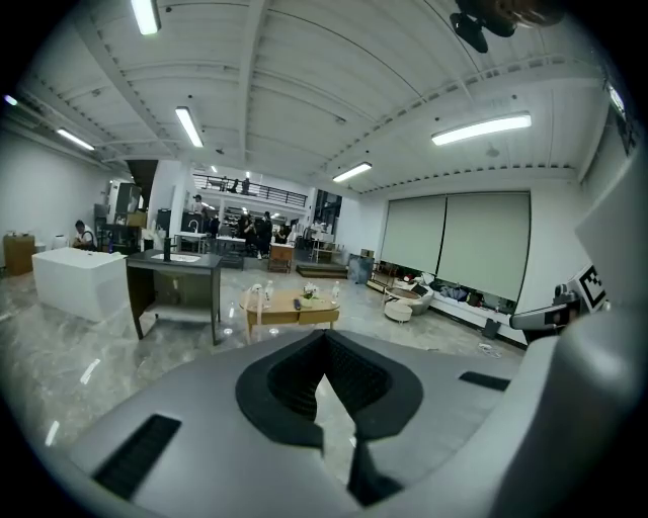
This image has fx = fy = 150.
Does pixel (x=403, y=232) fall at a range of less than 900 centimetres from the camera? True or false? True.
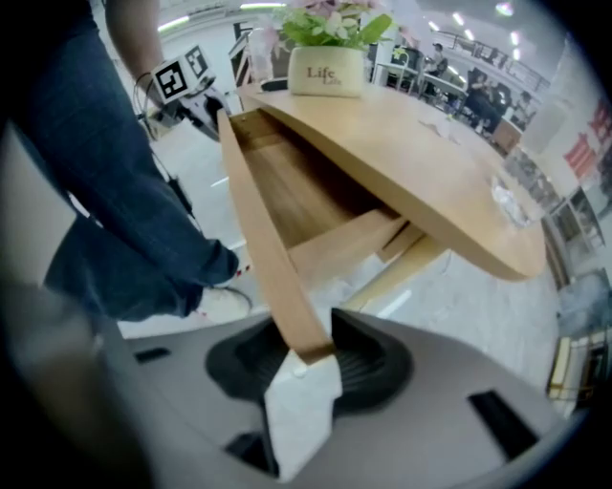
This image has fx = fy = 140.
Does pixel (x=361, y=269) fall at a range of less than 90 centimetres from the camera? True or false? True.
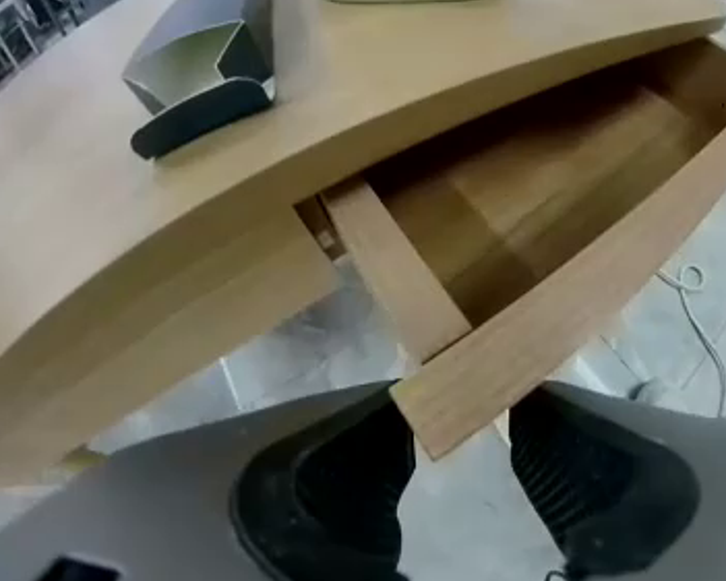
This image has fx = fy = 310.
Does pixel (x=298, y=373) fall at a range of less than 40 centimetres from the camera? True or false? False.
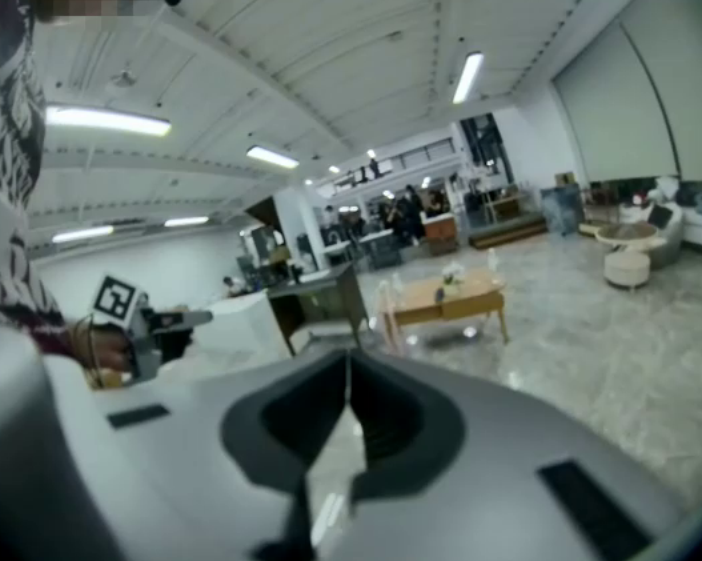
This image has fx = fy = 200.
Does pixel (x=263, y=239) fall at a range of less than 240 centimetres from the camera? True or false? False.
